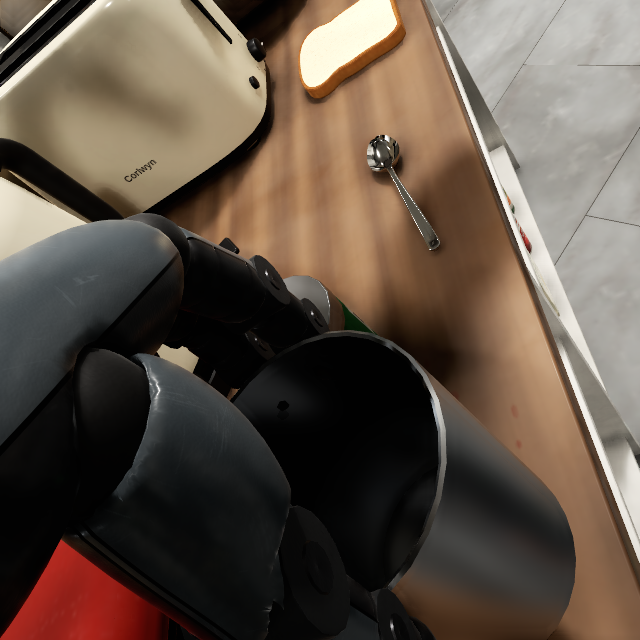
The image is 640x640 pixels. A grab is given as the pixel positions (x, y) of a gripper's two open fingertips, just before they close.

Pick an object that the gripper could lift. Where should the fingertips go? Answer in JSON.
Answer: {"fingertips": [[392, 207], [424, 186]]}

